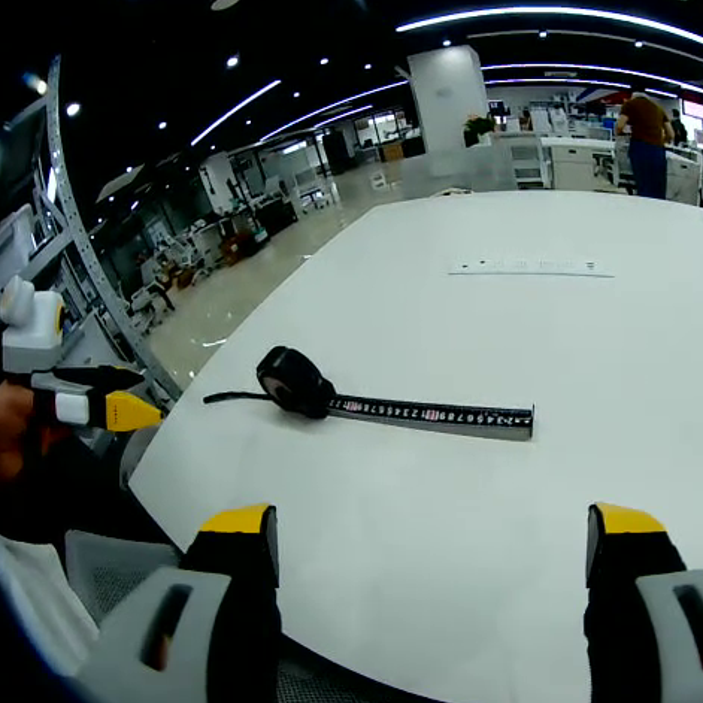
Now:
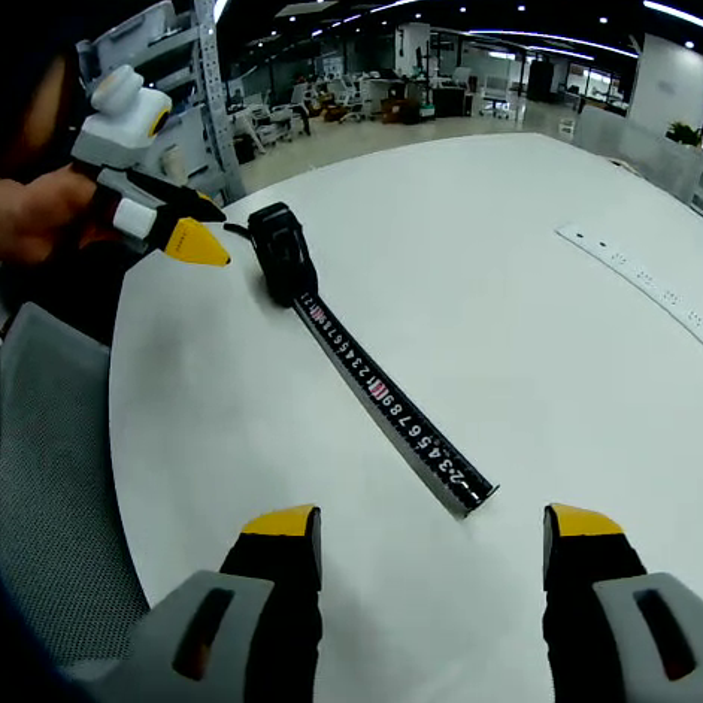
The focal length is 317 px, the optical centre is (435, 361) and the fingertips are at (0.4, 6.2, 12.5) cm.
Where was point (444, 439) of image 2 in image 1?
[488, 409]
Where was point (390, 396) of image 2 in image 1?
[442, 412]
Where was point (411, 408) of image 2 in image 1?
[459, 409]
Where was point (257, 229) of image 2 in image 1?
[274, 372]
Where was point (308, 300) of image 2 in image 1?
[337, 403]
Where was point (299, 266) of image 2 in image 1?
[319, 386]
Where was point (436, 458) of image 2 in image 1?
[493, 421]
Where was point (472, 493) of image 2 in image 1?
[523, 420]
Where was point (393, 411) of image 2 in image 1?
[450, 418]
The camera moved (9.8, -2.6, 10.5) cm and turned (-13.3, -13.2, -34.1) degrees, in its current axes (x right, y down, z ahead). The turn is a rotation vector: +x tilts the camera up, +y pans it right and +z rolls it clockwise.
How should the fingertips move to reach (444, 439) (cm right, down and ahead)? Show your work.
Match in image 1: (488, 409)
Lens distortion: small
With the camera's turn undone = (488, 409) rotated by (13.3, 13.2, 34.1) degrees = (545, 384)
Shift in x = 545 − 444 = 101 px
Pixels from centre = 545 − 435 = 110 px
Depth = (focal length × move right − pixels from centre × move ahead) ÷ shift = (317 × 9.8 − 110 × 10.5) ÷ 101 = (3106.6 − 1155) ÷ 101 = 1951.6 ÷ 101 = 19.3 cm
Right of the camera ≈ 0.5 cm
Down from the camera ≈ 4.9 cm
Offset = (right, down, depth) − fingertips = (0.5, 4.9, 19.3) − (0.4, 6.2, 12.5) = (0.1, -1.3, 6.8) cm
Would the fingertips close on that exact spot? no
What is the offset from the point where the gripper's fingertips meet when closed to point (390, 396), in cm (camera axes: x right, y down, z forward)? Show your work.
Match in image 1: (442, 412)
Lens distortion: small
With the camera's turn undone = (442, 412) rotated by (13.3, 13.2, 34.1) degrees = (503, 359)
Shift in x = 503 − 390 = 113 px
Pixels from centre = 503 − 435 = 68 px
Depth = (focal length × move right − pixels from centre × move ahead) ÷ shift = (317 × 9.8 − 68 × 10.5) ÷ 113 = (3106.6 − 714) ÷ 113 = 2392.6 ÷ 113 = 21.2 cm
Right of the camera = (x − centre x) × depth ÷ focal length = (390 − 435) × 21.2 ÷ 317 = -3.0 cm
Down from the camera = (y − centre y) × depth ÷ focal length = (396 − 361) × 21.2 ÷ 317 = 2.3 cm
Offset = (right, down, depth) − fingertips = (-3.0, 2.3, 21.2) − (0.4, 6.2, 12.5) = (-3.4, -3.9, 8.7) cm
Would the fingertips close on that exact spot? no
